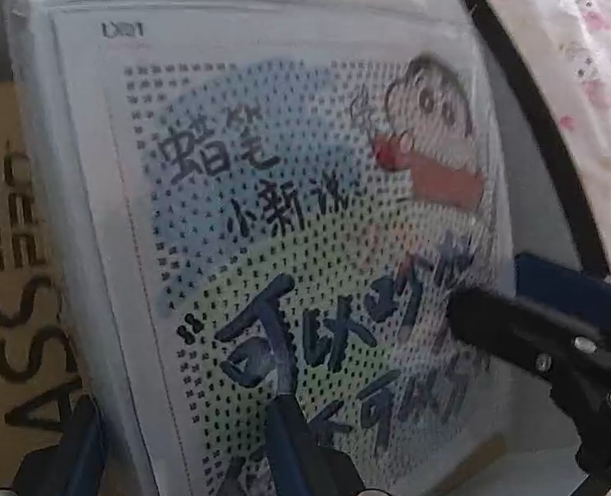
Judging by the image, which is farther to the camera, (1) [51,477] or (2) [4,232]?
(2) [4,232]

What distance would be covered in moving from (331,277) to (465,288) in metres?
0.062

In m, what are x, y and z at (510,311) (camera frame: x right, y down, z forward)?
(0.061, 0.017, 0.136)

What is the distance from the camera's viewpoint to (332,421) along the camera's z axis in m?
0.132

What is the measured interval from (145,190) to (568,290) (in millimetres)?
162

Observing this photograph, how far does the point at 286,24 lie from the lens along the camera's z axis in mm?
123

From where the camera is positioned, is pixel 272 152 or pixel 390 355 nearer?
pixel 272 152

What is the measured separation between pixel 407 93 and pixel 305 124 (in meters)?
0.046

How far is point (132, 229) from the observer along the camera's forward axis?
98 mm

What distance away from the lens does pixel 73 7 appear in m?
0.088

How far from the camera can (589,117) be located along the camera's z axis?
0.405 m

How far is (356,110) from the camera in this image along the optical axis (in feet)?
0.449

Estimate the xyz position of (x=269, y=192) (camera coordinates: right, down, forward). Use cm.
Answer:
(-0.8, -1.3, 11.8)

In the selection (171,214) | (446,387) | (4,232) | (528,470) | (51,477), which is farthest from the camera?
(528,470)

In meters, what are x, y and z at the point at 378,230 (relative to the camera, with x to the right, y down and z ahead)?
(0.021, -0.005, 0.141)

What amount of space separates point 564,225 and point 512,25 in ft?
1.012

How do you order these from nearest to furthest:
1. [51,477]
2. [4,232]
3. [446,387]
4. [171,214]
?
[51,477] → [171,214] → [4,232] → [446,387]

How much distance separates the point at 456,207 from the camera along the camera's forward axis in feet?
0.537

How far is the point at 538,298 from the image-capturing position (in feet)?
0.608

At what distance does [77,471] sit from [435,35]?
17.2cm

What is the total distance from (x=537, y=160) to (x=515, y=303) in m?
0.125

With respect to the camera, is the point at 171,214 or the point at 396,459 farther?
the point at 396,459

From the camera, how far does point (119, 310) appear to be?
0.097 m
